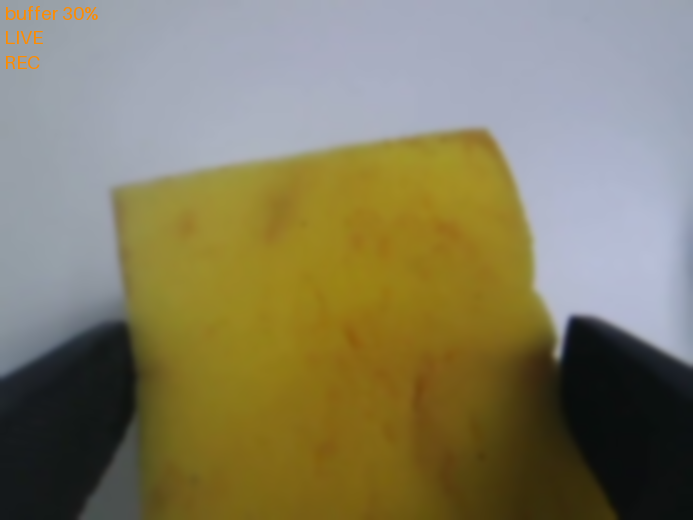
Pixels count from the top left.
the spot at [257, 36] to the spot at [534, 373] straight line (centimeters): 18.9
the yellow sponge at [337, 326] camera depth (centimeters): 12.0
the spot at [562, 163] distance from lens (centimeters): 21.9
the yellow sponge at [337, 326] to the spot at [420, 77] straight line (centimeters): 15.0
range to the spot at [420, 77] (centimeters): 23.5
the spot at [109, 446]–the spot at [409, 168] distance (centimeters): 9.4
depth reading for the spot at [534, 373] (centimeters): 11.9
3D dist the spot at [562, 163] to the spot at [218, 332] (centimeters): 16.3
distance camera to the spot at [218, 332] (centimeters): 11.8
